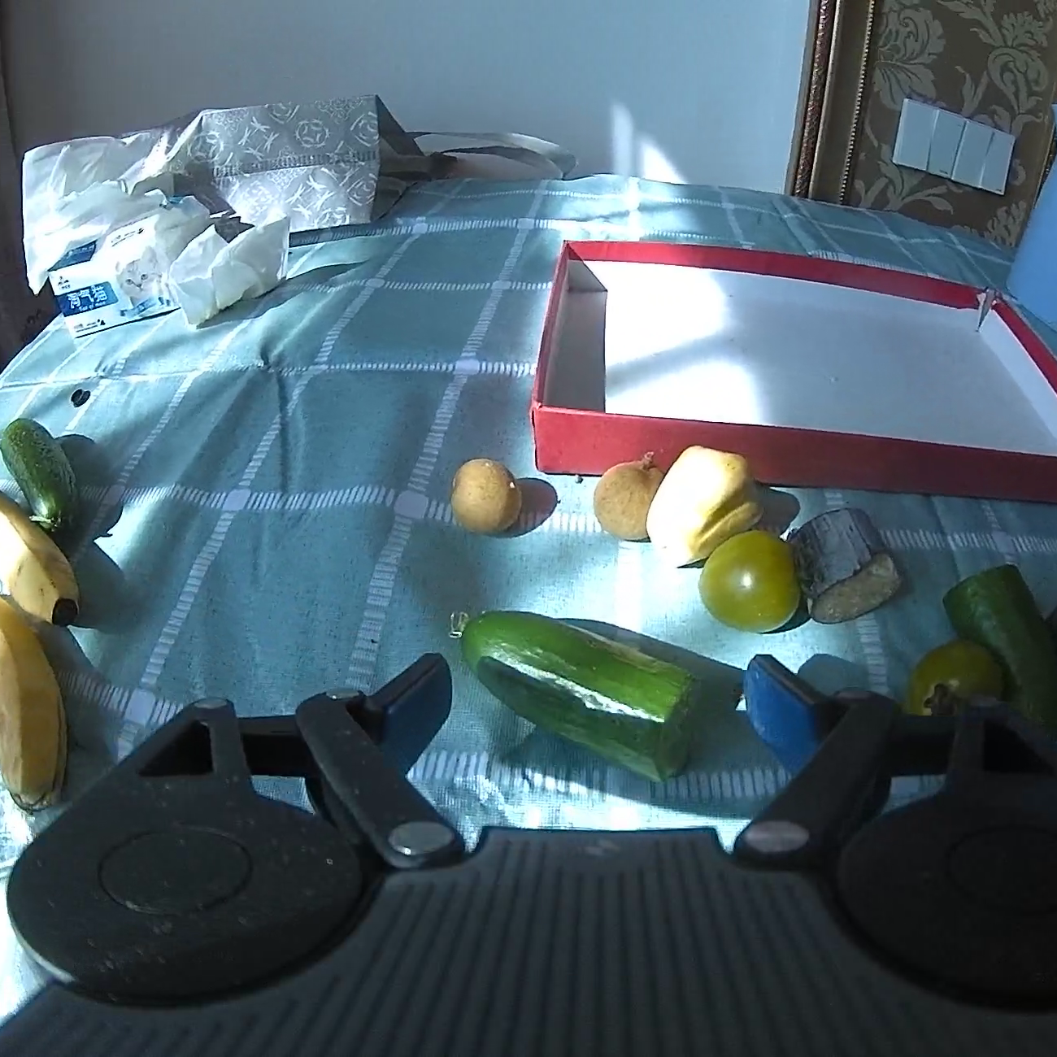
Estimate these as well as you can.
How wide is the whole small cucumber located at (x=602, y=695) where the fingers would close on it (mm)? Reply in plain English.
Answer:
The real width of the whole small cucumber located at (x=602, y=695) is roughly 30 millimeters.
From where this photo was taken, how far away is the whole small cucumber located at (x=602, y=695) (mm)? Reply in plain English.
Answer:
The range from the camera to the whole small cucumber located at (x=602, y=695) is 155 millimeters.
